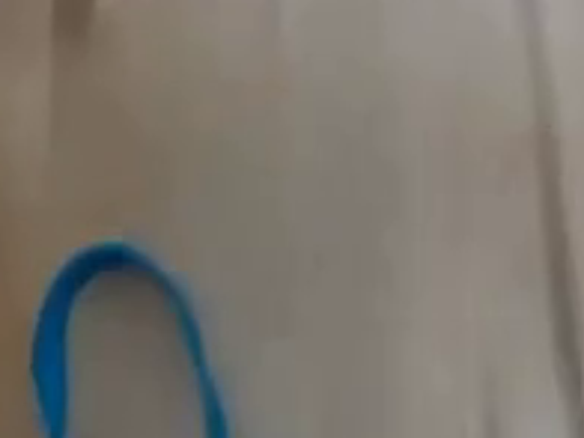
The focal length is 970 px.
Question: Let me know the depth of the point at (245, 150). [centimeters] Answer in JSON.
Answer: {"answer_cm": 17.0}

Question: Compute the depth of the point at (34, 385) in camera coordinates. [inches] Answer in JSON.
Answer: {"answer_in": 6.1}

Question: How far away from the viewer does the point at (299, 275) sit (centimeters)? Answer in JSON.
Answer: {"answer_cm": 16.0}

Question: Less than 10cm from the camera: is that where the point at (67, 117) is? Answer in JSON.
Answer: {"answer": false}

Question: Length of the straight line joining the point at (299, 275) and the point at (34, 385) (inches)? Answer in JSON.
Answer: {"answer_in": 1.9}

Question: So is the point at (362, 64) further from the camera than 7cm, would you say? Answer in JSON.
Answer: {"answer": true}

